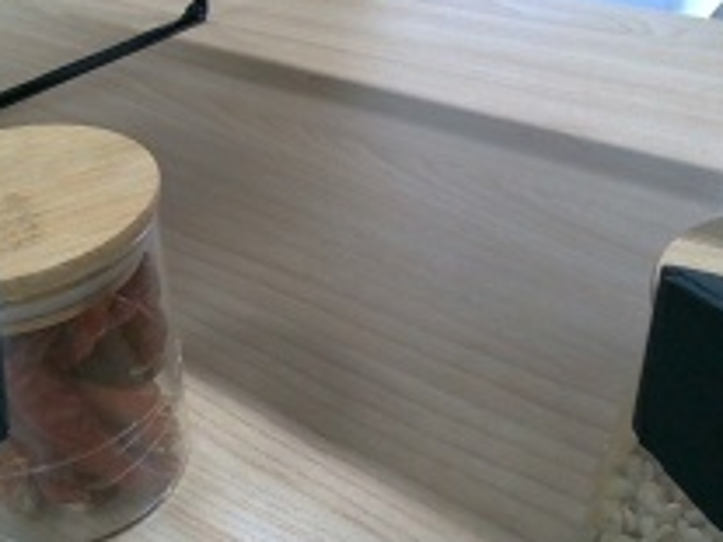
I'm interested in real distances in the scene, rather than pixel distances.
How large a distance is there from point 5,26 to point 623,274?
439mm

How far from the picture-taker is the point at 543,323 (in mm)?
260

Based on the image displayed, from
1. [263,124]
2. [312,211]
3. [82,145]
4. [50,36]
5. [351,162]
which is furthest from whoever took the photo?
[50,36]

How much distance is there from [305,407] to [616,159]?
203 mm

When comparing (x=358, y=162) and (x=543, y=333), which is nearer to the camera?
(x=543, y=333)

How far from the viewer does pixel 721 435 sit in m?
0.093

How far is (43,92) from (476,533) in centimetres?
34.0

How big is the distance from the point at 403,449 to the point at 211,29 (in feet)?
1.184

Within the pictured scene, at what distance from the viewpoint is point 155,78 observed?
0.423 meters

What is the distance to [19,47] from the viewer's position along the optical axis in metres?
0.466

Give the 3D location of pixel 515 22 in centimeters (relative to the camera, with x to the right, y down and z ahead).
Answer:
(9.6, -15.8, 49.9)

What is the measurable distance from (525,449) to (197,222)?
0.156m

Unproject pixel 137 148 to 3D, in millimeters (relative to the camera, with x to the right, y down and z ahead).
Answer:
(-52, -29, 171)

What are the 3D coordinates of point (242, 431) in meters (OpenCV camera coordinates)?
(-0.034, 0.046, 0.215)

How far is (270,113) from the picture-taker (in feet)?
1.262

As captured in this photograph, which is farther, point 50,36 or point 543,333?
point 50,36

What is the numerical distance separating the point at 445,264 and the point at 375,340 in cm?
5.1

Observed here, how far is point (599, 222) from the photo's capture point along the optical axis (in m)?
0.311

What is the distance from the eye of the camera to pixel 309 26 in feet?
1.612

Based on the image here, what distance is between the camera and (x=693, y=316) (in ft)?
0.318

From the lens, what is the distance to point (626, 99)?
15.93 inches

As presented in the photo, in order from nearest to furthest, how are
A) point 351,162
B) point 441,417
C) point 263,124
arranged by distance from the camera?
point 441,417 < point 351,162 < point 263,124
